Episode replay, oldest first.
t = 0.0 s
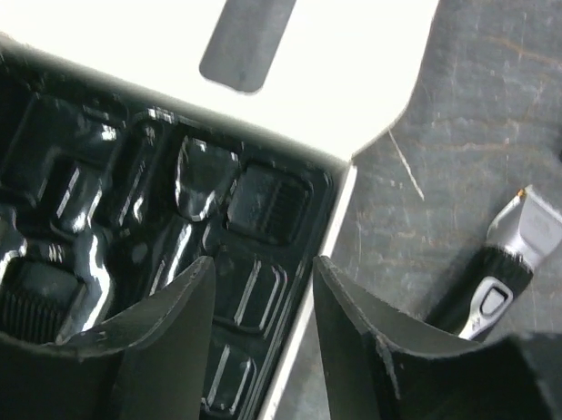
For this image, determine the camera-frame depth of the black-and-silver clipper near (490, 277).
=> 27.3 cm.
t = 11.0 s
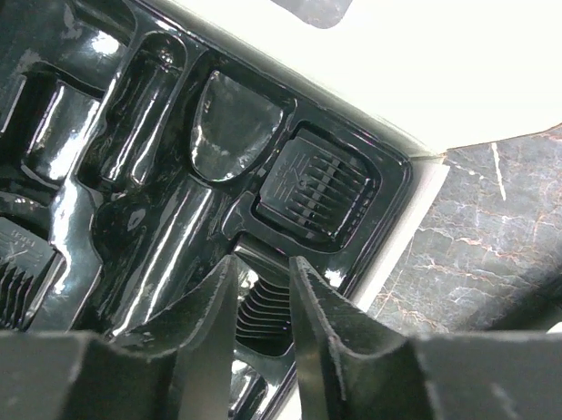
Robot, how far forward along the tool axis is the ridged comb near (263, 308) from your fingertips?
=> 1.0 cm.
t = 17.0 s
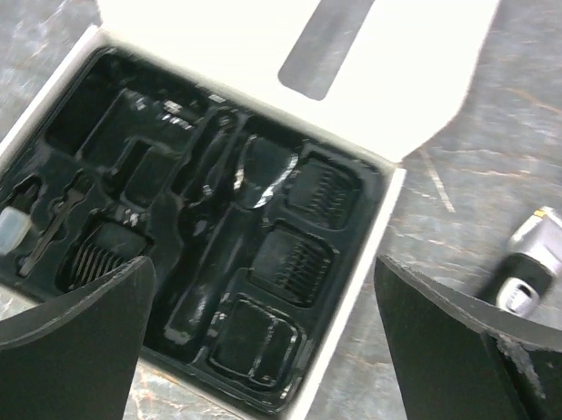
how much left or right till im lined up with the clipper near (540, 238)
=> Right 22.4 cm.
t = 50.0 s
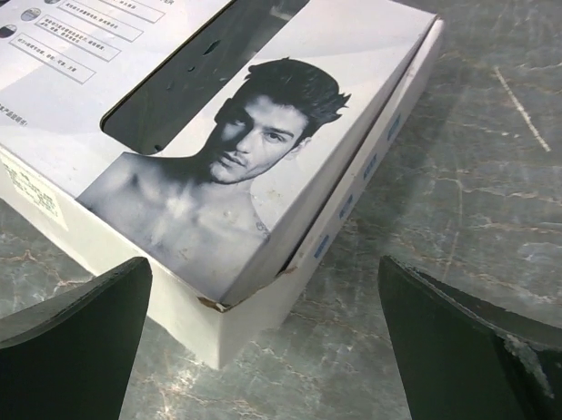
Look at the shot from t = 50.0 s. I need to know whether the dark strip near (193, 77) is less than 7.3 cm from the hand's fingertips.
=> No.
